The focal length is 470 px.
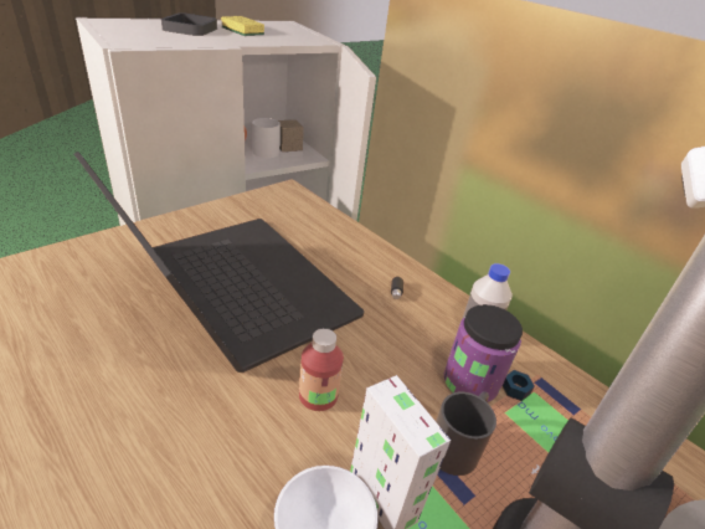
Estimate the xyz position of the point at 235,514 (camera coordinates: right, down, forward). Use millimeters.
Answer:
(-130, 278, 520)

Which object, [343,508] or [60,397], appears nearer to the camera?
[343,508]

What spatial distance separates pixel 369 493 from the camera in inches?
20.53

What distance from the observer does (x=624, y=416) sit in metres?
0.374

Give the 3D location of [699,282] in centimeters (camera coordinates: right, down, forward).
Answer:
(24.6, 1.3, 33.3)

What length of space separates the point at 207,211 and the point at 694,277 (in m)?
0.897

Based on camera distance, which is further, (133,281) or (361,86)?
(361,86)

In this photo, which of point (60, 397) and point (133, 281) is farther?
point (133, 281)

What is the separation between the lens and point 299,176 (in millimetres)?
1531

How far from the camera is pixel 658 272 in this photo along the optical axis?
89.1cm

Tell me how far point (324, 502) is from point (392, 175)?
0.954 m

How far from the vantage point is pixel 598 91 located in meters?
0.869

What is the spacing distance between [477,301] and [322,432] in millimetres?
314

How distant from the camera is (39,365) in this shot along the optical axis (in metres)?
0.654

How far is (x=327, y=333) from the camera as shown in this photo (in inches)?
23.79

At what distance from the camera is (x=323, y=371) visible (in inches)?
23.50

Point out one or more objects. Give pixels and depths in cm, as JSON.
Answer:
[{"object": "nut", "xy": [520, 381], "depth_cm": 71.6}, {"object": "box", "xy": [397, 453], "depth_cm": 45.6}, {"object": "bowl", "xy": [325, 518], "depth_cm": 52.3}, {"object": "mug", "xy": [467, 421], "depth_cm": 61.9}]

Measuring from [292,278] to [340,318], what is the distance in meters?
0.131
